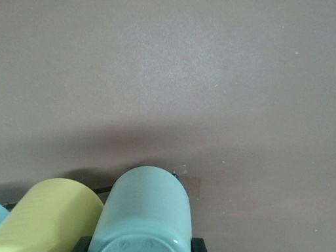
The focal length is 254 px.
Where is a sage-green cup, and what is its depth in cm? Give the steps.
Position in the image: (142, 236)
Opposite edges: (91, 240), (190, 240)
Apparent span = 190 − 91 = 99 px
Actual span ≈ 5.5 cm
Distance from the camera = focal length × actual span ÷ apparent span = 254 × 5.5 ÷ 99 = 14.1 cm
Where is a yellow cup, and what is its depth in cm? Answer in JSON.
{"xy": [35, 229], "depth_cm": 15.2}
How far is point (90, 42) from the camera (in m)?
0.254
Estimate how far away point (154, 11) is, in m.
0.249
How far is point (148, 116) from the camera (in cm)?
27.1
